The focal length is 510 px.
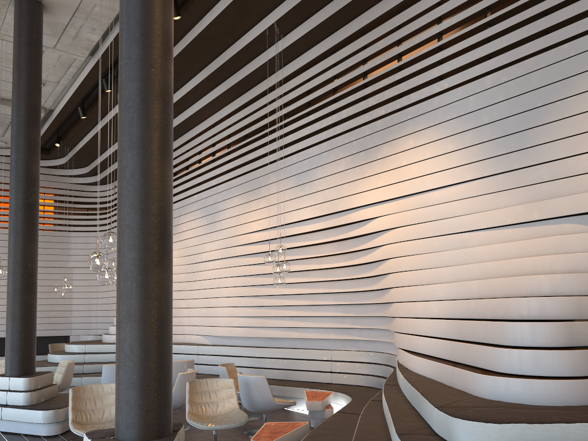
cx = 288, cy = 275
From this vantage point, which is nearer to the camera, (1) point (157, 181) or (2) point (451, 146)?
(1) point (157, 181)

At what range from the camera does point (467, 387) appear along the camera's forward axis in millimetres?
3760

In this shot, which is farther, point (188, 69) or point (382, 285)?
point (188, 69)

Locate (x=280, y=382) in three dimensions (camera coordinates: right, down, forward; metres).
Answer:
(-0.12, 1.75, 8.28)

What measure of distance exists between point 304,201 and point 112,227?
28.2 ft

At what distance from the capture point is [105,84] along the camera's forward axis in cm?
953

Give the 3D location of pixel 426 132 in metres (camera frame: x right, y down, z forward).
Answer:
(1.58, -1.63, 5.79)

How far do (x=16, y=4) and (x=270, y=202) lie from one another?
4.54m

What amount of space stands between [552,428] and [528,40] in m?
3.94

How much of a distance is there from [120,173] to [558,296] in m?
3.55

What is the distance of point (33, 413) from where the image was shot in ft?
20.7

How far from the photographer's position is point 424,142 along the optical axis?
581 cm

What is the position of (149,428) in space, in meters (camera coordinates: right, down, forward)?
(-0.90, 0.99, 3.28)

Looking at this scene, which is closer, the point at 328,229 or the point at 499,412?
the point at 499,412

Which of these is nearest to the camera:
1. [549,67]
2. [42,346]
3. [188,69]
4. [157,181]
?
[157,181]

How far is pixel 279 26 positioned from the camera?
284 inches

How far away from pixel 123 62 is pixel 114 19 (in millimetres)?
5423

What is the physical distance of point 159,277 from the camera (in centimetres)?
338

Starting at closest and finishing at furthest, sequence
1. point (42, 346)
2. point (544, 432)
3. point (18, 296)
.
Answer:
point (544, 432)
point (18, 296)
point (42, 346)

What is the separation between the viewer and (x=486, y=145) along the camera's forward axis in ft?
17.0

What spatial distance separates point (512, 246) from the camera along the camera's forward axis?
15.6 feet

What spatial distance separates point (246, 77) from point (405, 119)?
3.45 m

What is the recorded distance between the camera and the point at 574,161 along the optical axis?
450 cm
